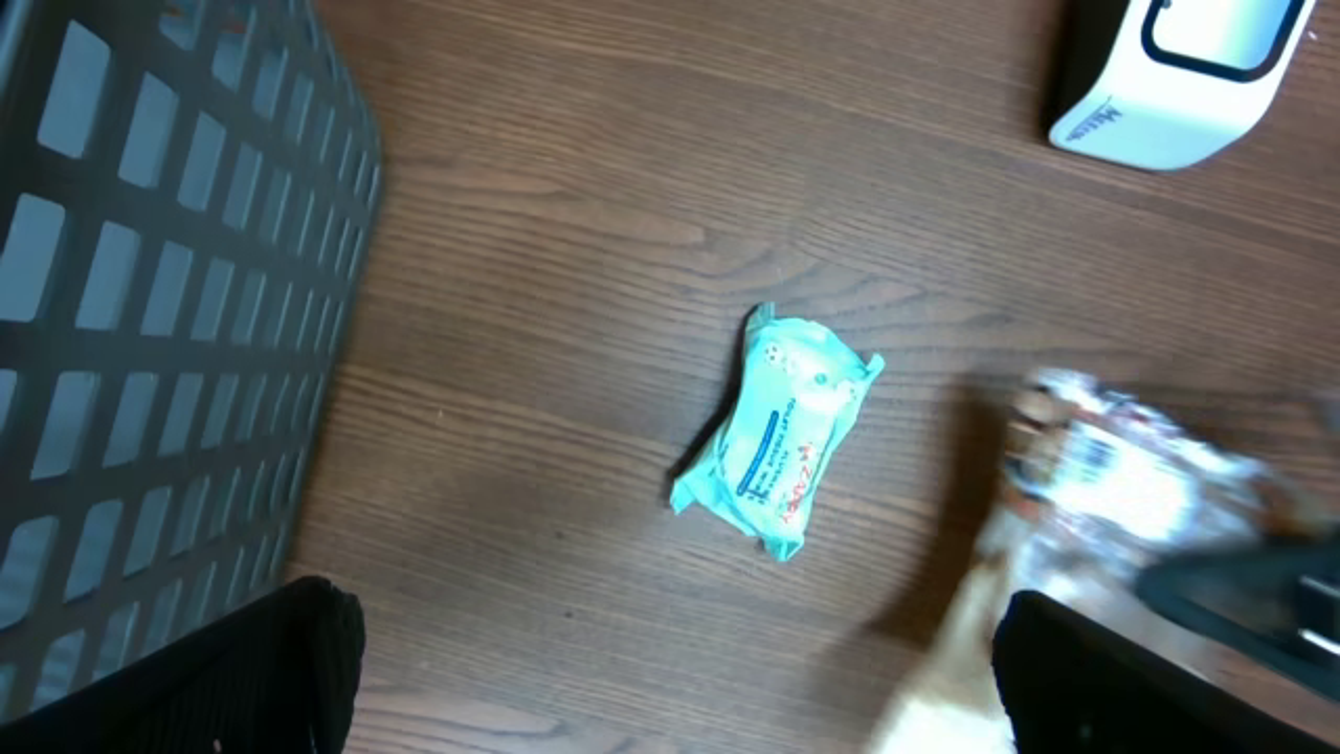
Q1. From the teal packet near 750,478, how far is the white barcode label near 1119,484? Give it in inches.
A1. about 7.0 in

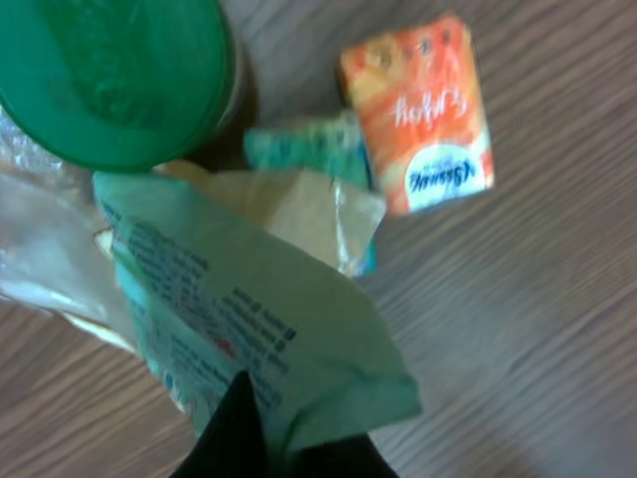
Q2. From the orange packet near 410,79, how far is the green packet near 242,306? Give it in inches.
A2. about 5.3 in

